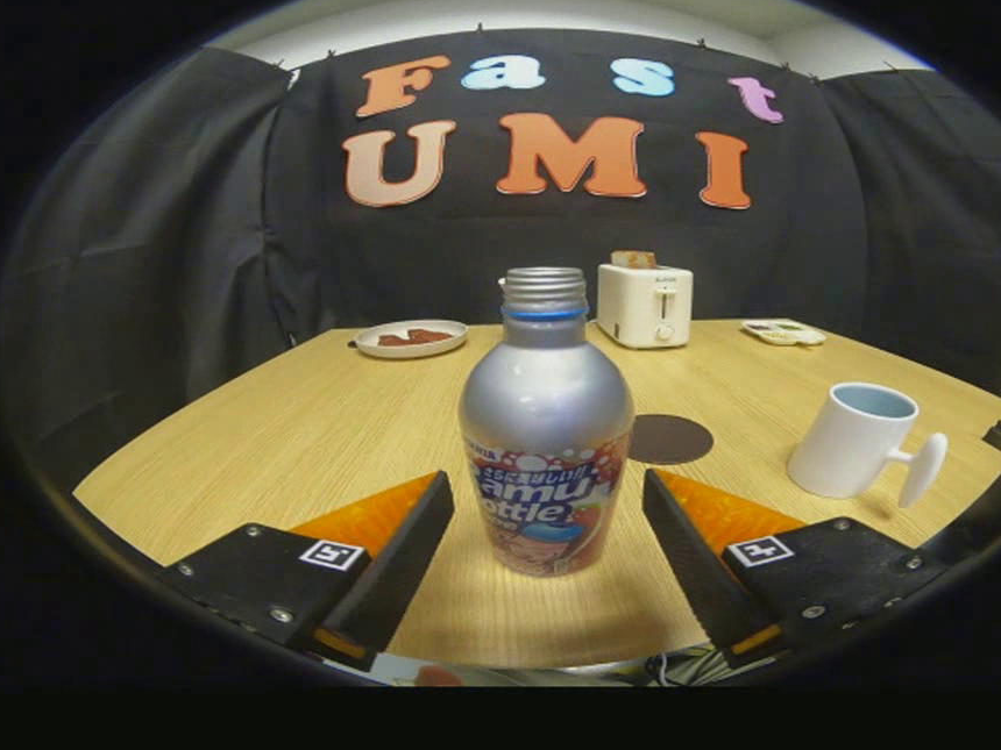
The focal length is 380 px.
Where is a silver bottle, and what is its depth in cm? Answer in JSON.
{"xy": [544, 405], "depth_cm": 11.6}
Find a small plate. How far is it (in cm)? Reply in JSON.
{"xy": [425, 350], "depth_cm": 53.2}
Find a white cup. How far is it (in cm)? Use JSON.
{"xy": [833, 463], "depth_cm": 17.6}
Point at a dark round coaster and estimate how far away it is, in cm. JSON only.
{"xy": [668, 437], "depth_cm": 28.8}
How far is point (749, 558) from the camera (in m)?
0.07
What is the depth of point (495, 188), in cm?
70.2
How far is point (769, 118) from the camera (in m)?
0.60
